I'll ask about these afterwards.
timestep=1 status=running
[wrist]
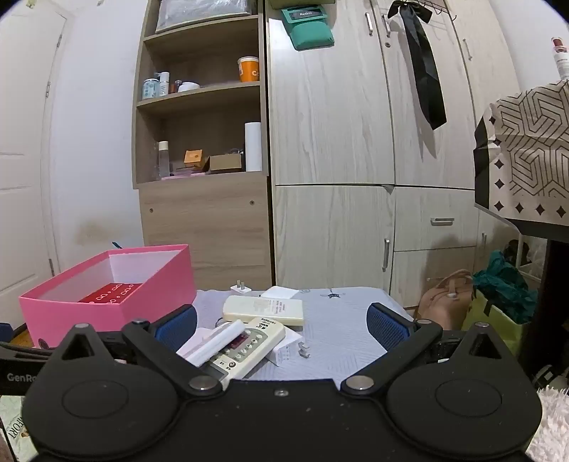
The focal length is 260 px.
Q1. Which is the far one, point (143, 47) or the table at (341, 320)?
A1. Point (143, 47).

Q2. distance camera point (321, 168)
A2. About 757 millimetres.

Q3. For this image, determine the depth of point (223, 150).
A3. About 1037 millimetres.

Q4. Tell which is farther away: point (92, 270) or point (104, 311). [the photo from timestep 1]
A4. Point (92, 270).

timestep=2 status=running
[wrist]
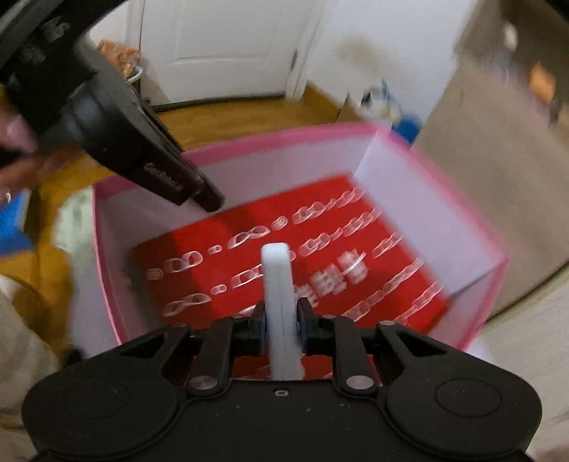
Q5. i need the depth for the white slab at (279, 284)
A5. About 123 millimetres.

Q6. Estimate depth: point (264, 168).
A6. About 218 millimetres.

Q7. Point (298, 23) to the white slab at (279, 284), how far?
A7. About 1336 millimetres.

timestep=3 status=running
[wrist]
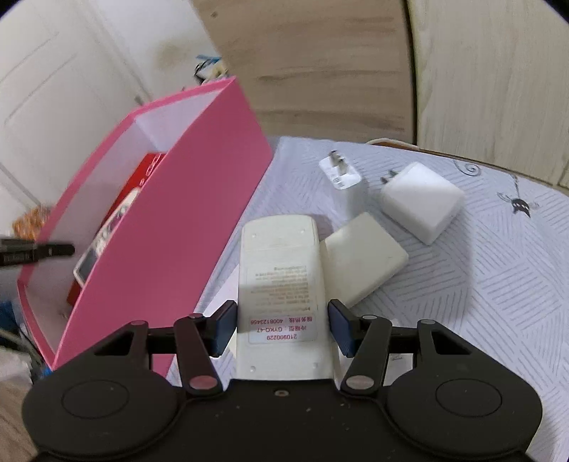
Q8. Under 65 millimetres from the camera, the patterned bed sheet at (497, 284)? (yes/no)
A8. No.

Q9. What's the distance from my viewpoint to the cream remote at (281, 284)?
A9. About 142 millimetres.

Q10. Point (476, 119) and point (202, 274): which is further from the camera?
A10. Point (476, 119).

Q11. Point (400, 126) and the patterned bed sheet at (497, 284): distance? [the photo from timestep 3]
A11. About 495 millimetres.

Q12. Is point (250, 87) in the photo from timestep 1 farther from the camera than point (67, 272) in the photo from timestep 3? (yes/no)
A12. Yes.

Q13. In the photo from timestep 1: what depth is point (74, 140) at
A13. About 1079 millimetres.

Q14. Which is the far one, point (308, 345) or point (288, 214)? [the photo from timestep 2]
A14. Point (288, 214).

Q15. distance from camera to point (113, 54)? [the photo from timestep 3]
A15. About 890 millimetres.

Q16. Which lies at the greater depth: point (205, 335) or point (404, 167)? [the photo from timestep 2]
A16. Point (404, 167).

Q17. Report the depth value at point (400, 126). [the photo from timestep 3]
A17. About 522 millimetres.

